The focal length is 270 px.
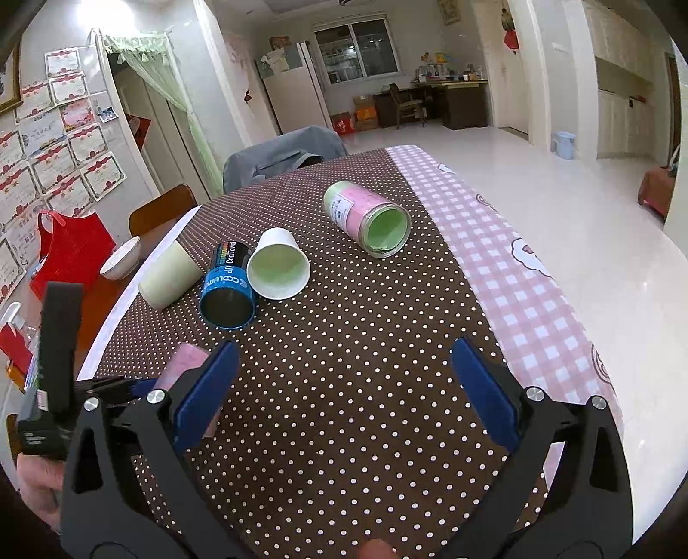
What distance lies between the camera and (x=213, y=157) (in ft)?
6.951

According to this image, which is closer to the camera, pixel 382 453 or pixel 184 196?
pixel 382 453

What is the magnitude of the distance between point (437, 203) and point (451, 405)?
31.7cm

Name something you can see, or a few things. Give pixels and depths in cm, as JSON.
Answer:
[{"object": "blue cup", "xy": [227, 290], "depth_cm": 27.1}]

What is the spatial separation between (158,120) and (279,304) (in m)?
2.552

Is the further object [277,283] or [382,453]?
[277,283]

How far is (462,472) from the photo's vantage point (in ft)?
0.419

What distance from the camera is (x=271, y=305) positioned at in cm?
31.8

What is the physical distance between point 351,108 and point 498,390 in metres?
5.257

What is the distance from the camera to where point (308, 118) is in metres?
3.427

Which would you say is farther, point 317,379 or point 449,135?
point 449,135

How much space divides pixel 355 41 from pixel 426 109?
188.9 centimetres

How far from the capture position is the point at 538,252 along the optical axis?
1201mm

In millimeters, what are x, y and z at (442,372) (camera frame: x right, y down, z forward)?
(80, 87, 196)

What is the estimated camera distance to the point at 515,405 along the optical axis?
61mm

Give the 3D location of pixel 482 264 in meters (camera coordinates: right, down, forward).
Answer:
(0.157, -0.002, 0.276)

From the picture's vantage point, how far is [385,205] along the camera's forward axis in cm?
30.2

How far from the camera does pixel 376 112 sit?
4138mm
